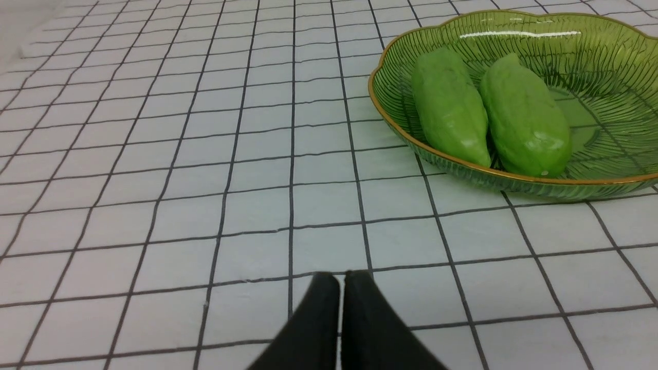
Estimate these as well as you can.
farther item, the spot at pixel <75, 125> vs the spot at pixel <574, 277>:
the spot at pixel <75, 125>
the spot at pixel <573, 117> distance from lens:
36.8 cm
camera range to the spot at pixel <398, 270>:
27.2 cm
